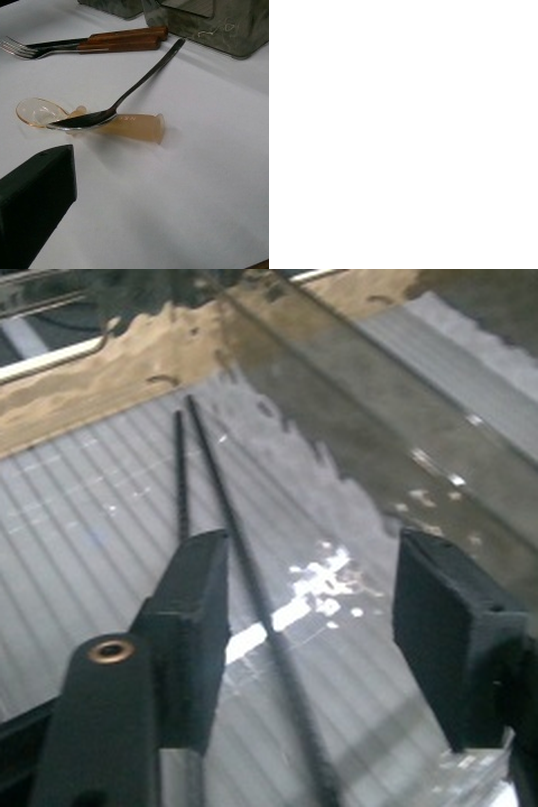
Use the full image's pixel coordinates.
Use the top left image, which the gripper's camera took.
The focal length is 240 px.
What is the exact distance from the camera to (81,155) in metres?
0.187

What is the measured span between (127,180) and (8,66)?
246 millimetres

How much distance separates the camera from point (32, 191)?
0.068 metres

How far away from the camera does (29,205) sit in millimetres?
67

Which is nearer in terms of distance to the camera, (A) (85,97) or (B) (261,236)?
(B) (261,236)

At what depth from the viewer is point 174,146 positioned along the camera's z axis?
17.0cm

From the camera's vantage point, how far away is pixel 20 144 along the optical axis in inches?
8.42

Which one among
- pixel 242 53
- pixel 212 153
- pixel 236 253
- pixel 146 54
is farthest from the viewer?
pixel 146 54

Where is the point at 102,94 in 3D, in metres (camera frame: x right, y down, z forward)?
(-0.029, -0.037, 0.231)

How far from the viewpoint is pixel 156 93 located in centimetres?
21.3

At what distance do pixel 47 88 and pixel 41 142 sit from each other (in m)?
0.079

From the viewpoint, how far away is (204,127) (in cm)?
17.4

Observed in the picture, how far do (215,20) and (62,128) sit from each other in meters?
0.162

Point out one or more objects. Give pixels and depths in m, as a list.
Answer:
- fork [81, 43]: 0.293 m

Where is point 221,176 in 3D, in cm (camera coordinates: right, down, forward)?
(5.3, 2.6, 14.4)

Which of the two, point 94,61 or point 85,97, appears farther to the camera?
point 94,61

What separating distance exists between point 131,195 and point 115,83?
0.401 ft

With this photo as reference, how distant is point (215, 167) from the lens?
0.150 metres
